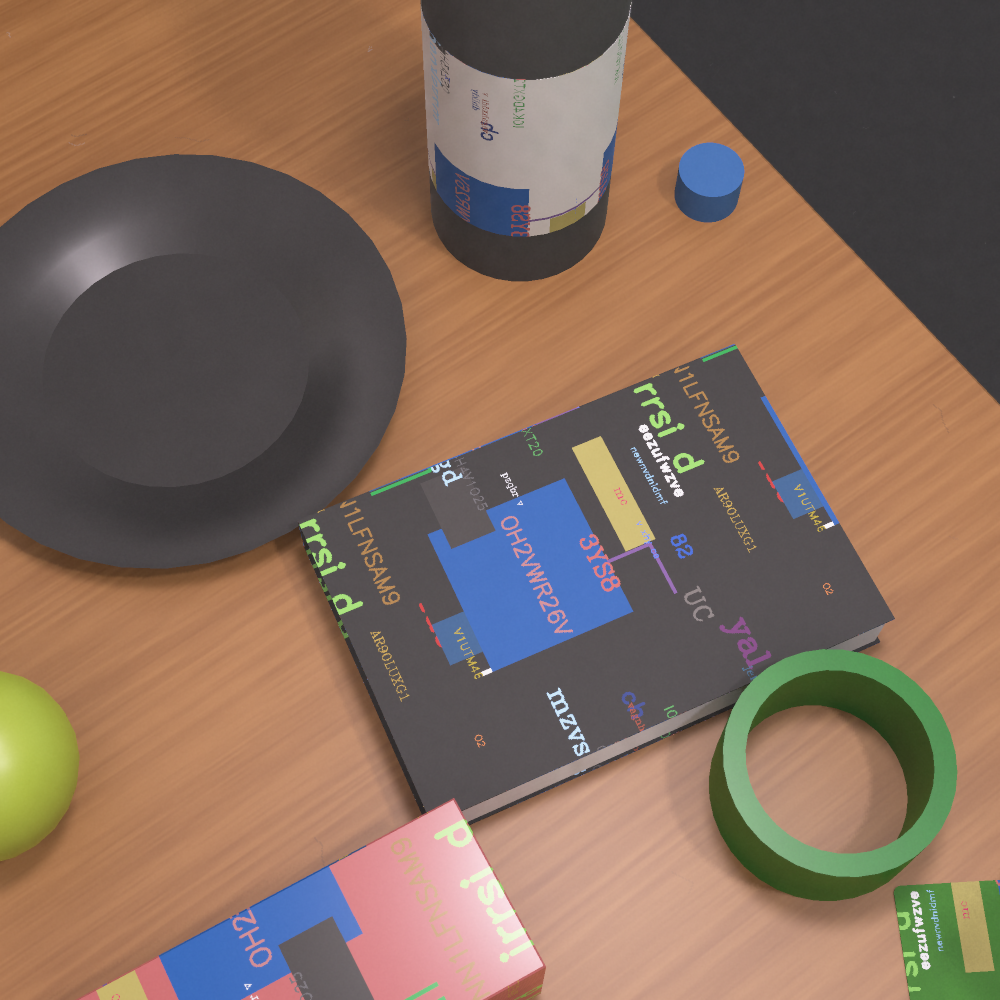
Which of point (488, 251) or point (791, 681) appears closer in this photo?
point (791, 681)

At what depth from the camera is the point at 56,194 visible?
2.718 ft

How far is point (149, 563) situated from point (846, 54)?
1500 mm

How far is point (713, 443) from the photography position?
76.4 cm

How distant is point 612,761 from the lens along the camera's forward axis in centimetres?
73.4

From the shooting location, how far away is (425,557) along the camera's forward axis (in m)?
0.74

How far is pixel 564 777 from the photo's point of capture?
72.9 cm

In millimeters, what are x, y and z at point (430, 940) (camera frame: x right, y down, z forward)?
(-26, 164, 636)

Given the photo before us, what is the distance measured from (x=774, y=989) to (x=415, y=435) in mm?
294

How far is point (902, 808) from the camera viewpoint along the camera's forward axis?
2.386ft

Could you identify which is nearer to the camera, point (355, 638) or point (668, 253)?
point (355, 638)

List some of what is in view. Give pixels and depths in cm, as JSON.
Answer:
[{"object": "book", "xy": [588, 584], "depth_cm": 73.5}]

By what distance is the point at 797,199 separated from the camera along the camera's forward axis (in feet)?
2.80

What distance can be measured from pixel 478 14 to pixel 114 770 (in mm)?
350

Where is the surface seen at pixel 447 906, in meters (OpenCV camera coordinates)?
(-0.020, 0.153, 0.641)

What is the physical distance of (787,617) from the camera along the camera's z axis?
73.0 centimetres

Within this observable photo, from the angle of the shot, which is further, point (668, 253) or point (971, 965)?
point (668, 253)

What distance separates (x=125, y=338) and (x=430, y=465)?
0.16 metres
